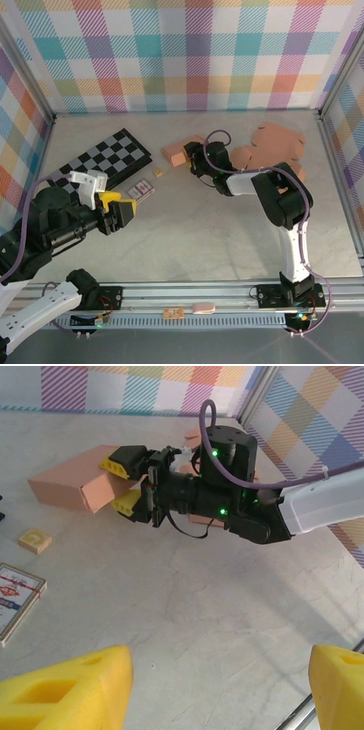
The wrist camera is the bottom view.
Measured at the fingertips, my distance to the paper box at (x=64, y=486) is 38.8 centimeters.
